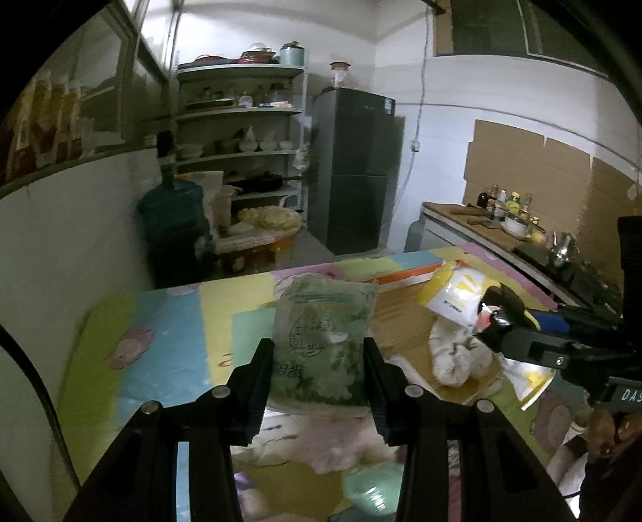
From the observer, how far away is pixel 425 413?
6.4 centimetres

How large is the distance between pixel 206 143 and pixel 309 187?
1029mm

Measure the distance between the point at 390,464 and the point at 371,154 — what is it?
6.864ft

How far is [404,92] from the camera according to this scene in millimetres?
1652

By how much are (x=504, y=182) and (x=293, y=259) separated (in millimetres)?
1404

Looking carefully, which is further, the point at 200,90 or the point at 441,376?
the point at 200,90

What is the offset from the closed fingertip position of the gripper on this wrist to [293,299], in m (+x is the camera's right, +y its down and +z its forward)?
(-0.013, -0.024, 0.001)

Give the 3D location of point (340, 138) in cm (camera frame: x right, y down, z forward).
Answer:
(16.5, -107.2, 164.4)

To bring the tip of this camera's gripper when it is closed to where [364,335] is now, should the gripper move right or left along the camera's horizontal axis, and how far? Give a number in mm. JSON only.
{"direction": "right", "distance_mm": 22}

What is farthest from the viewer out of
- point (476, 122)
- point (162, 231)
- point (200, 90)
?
point (200, 90)

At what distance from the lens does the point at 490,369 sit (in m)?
0.250

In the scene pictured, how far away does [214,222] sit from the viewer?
4.100 feet

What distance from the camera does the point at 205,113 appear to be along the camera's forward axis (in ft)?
4.308

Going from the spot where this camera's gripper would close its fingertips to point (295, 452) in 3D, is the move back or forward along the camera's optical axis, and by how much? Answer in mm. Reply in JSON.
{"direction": "forward", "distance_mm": 41}

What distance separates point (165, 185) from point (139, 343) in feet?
2.291

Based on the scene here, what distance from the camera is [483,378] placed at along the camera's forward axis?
0.240 m

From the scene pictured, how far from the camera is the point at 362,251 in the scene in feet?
7.864

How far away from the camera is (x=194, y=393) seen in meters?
0.223

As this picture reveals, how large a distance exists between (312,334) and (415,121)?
2264mm

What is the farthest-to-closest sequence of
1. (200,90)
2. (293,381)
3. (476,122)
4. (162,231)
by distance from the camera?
(200,90), (476,122), (162,231), (293,381)

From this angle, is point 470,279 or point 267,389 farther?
point 470,279

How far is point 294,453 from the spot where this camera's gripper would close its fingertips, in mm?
122

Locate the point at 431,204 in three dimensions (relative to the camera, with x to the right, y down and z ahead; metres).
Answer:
(0.642, -0.437, 1.264)

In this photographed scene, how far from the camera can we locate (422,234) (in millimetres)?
1370

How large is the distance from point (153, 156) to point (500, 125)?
2.029m

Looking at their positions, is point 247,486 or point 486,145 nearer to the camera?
point 247,486

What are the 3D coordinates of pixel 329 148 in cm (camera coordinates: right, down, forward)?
(7.8, -102.3, 172.4)
